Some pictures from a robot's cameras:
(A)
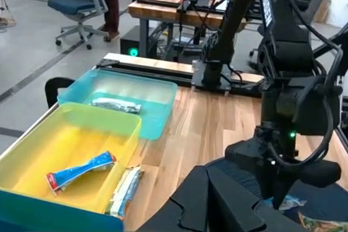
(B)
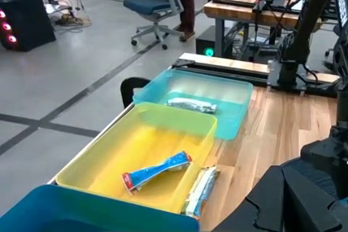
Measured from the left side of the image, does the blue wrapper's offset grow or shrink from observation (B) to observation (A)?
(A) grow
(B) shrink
B

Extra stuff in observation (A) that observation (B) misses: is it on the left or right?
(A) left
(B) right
B

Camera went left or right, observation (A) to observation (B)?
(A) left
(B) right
A

